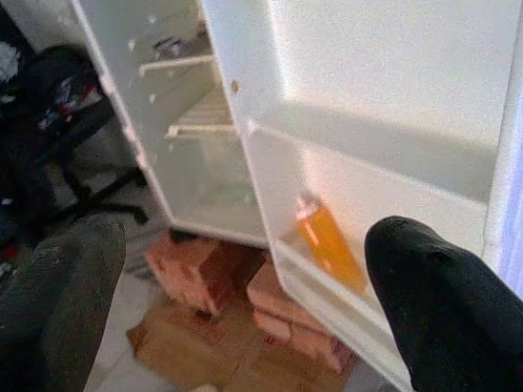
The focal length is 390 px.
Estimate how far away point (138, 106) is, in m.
0.919
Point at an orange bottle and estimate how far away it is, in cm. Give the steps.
Pixel: (316, 224)
Edge pixels: (300, 195), (349, 287)
Span in pixels = √((349 - 300)² + (287 - 195)²) = 104 px
True span ≈ 16.3 cm
Depth = focal length · true span / span in pixels = 390 · 16.3 / 104 = 61.1 cm
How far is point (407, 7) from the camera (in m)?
0.337
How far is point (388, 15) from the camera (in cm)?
35.5
